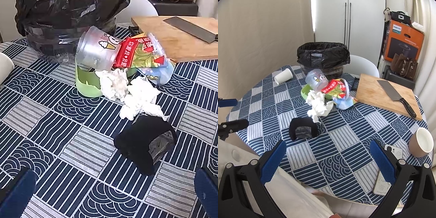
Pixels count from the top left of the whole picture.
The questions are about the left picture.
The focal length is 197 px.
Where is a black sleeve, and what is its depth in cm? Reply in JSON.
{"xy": [144, 142], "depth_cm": 27.1}
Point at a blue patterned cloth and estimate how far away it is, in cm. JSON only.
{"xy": [37, 138], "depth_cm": 32.6}
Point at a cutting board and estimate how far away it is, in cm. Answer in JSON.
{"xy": [187, 36], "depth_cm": 52.7}
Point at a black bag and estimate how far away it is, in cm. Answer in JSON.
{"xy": [69, 8], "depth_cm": 31.9}
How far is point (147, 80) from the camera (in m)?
0.383
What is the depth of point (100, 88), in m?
0.366
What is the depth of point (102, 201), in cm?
26.2
